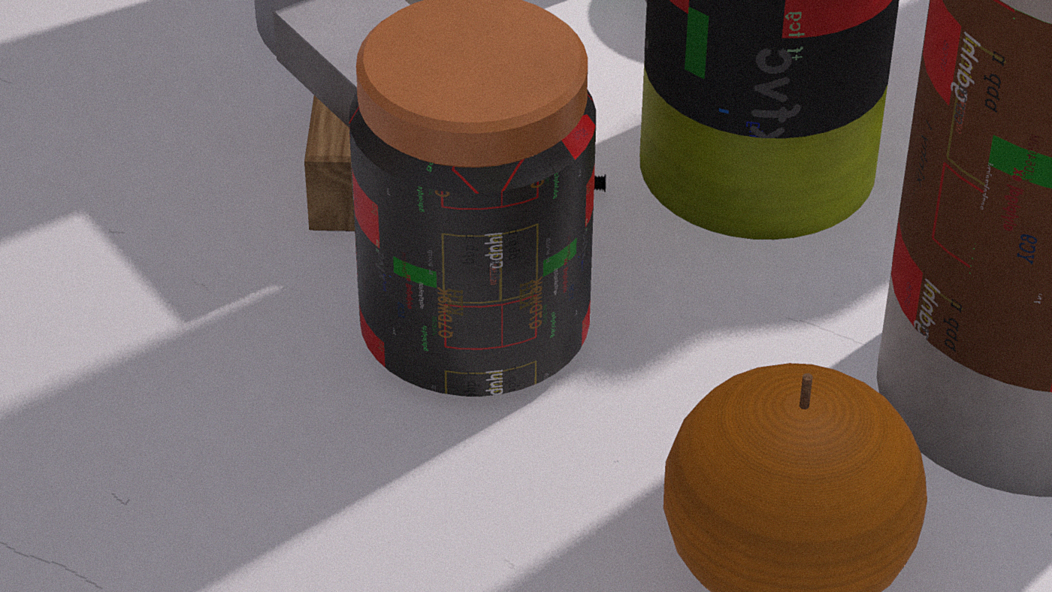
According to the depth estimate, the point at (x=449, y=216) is 63.9 cm from the camera.
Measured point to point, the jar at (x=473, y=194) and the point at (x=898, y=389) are 13.7 cm apart.
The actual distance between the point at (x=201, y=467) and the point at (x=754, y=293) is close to 17.6 cm.
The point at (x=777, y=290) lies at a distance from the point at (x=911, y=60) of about 12.9 cm.
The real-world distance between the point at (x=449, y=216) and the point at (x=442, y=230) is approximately 0.5 cm.
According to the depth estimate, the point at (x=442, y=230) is 64.3 cm from the camera.
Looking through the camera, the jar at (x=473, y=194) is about 63.4 cm away.
